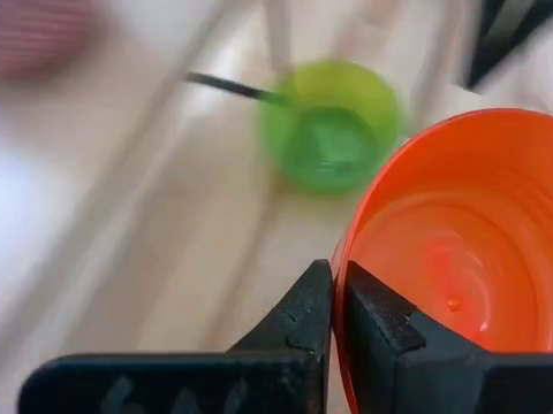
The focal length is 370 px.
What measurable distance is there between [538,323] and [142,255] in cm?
27.3

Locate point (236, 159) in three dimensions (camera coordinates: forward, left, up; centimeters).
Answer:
(34.0, 3.5, 4.3)

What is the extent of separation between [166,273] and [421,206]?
22.0 cm

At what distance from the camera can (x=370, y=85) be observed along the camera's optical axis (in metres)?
0.319

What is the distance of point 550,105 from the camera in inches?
13.16

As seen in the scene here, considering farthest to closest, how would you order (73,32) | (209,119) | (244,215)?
(209,119), (244,215), (73,32)

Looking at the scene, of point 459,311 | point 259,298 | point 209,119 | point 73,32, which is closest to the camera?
point 459,311

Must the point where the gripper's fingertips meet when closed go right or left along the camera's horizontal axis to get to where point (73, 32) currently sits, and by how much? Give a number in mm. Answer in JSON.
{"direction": "left", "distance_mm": 116}

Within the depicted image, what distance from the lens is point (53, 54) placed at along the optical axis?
0.189 m

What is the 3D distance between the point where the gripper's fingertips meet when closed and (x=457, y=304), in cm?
6.7

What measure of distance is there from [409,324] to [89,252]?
0.307 meters

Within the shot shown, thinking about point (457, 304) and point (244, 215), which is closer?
point (457, 304)

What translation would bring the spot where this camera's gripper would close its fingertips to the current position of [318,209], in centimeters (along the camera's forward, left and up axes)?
(20.4, -1.8, 1.8)

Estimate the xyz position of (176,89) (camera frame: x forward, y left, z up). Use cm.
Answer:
(37.9, 9.9, 11.8)

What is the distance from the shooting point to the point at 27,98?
391 millimetres

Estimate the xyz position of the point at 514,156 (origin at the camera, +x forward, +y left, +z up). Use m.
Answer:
(0.133, -0.089, 0.019)

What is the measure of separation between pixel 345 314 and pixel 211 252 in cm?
22.8

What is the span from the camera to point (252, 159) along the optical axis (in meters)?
0.338

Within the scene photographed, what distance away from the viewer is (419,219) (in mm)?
146

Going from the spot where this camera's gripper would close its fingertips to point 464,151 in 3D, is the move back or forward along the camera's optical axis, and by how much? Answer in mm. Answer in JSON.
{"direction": "forward", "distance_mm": 23}

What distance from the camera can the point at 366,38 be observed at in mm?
387

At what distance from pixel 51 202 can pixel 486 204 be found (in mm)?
341

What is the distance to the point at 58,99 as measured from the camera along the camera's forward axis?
1.269 ft

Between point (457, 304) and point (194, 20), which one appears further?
point (194, 20)

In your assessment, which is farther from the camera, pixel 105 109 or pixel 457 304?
pixel 105 109

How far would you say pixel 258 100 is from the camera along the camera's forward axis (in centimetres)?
36.5

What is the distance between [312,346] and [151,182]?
0.305m
